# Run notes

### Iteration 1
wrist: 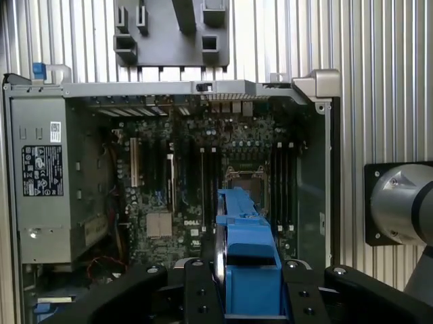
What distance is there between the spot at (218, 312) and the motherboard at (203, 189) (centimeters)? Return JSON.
{"result_cm": 41.1}

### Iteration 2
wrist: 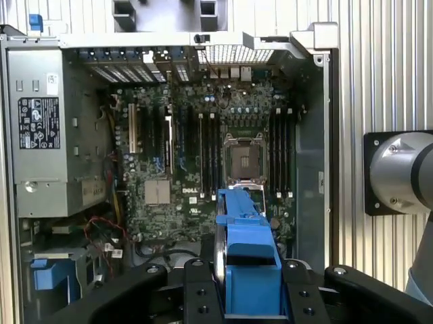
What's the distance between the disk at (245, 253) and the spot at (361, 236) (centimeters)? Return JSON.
{"result_cm": 51.4}
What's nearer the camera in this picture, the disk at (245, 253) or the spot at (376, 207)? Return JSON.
{"result": "disk at (245, 253)"}
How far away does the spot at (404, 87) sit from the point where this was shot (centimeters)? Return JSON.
{"result_cm": 51.3}
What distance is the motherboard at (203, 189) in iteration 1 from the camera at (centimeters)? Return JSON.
{"result_cm": 49.0}
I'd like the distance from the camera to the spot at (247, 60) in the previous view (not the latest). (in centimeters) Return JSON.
{"result_cm": 50.0}
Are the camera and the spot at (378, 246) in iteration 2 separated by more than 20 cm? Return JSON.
{"result": true}
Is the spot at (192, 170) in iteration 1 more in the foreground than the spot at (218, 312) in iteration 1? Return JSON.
{"result": false}
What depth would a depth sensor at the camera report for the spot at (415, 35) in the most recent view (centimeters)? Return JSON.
{"result_cm": 50.9}
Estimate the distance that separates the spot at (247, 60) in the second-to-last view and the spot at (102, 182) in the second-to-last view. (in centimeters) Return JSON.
{"result_cm": 33.9}
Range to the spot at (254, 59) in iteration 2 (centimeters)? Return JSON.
{"result_cm": 42.7}
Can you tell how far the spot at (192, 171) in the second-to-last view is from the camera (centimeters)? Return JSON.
{"result_cm": 48.9}
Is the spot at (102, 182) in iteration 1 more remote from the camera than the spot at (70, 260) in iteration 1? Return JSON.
{"result": true}
